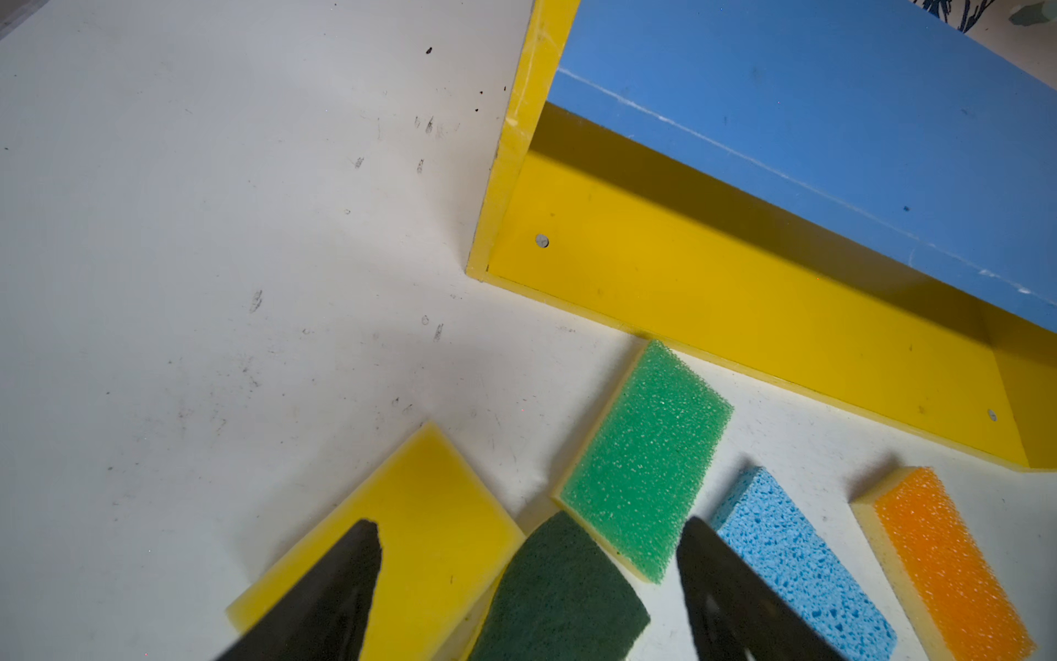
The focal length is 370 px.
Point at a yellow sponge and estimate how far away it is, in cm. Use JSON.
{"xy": [449, 538], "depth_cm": 16.5}
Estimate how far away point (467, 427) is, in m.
0.212
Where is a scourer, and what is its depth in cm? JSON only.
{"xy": [966, 623], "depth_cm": 23.8}
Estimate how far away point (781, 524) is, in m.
0.231
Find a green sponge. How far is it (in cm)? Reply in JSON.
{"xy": [629, 487], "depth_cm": 20.6}
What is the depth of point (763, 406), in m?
0.276
